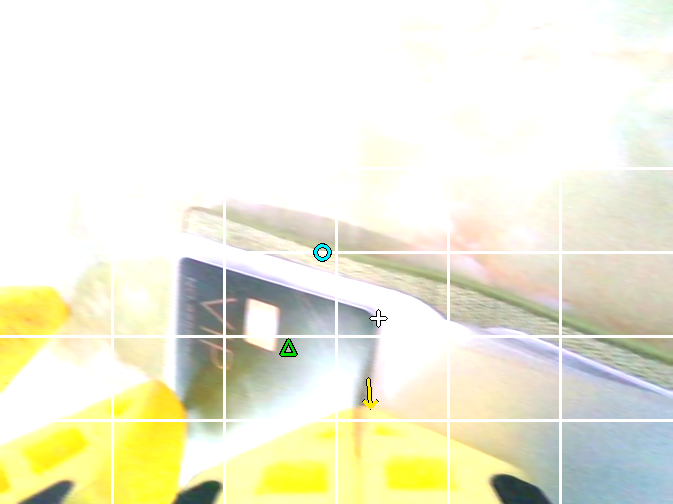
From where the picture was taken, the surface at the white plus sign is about 8.7 centimeters away.
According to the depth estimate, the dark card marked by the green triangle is 9.7 centimeters from the camera.
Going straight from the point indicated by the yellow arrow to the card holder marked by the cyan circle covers 3.3 centimeters.
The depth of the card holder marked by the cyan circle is 9.2 centimeters.
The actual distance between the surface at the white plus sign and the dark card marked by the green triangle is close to 2.3 centimeters.
